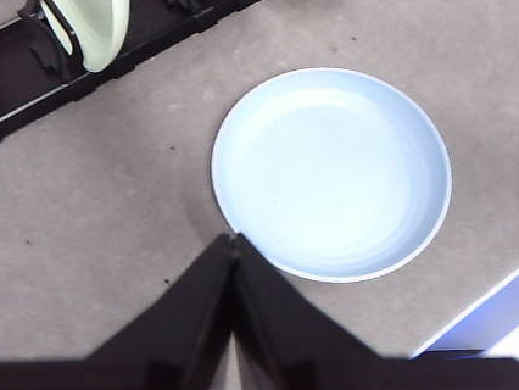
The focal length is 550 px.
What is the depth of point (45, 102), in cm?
51.9
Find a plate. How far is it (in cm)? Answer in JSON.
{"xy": [331, 174], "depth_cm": 48.0}
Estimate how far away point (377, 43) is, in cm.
55.5
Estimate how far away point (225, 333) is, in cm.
11.0
